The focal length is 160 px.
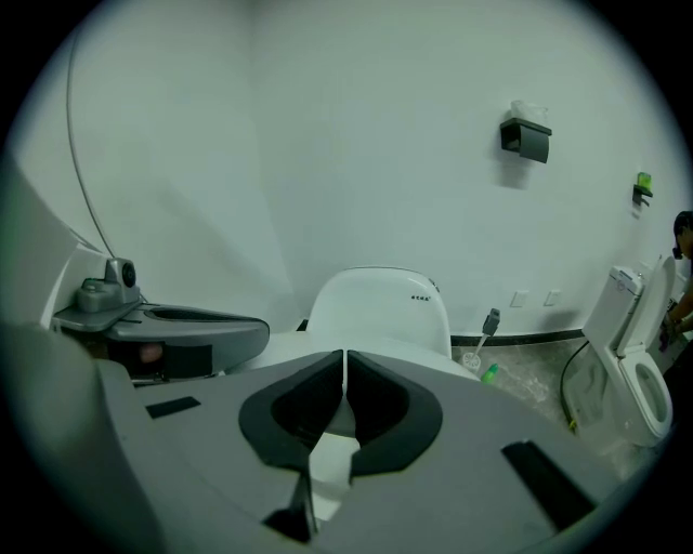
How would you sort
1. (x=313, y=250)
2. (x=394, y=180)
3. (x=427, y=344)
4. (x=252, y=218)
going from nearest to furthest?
(x=427, y=344)
(x=394, y=180)
(x=252, y=218)
(x=313, y=250)

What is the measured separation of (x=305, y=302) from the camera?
3.261ft

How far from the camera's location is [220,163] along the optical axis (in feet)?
1.510

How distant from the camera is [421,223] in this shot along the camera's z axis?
607mm

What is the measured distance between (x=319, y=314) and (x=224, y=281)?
406 millimetres

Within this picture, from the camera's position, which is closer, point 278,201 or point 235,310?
point 235,310

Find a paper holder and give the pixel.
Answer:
(525, 135)

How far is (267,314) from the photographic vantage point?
776 mm

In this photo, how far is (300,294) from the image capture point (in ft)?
3.207

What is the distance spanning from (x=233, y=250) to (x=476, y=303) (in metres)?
1.132

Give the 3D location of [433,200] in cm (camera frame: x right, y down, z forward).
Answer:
(33.5, -27.7, 55.4)

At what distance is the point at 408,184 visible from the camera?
1.819ft

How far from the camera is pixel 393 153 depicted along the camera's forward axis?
51.4cm

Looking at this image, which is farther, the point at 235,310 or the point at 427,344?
the point at 235,310

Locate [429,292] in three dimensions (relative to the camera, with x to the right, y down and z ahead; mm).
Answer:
(218, 52, 400)

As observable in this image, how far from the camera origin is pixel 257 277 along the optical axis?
0.707 meters

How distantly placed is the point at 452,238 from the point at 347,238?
45.0 cm

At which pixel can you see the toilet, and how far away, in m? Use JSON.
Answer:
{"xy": [379, 308], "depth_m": 0.448}

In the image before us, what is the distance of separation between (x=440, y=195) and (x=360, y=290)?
47.5cm
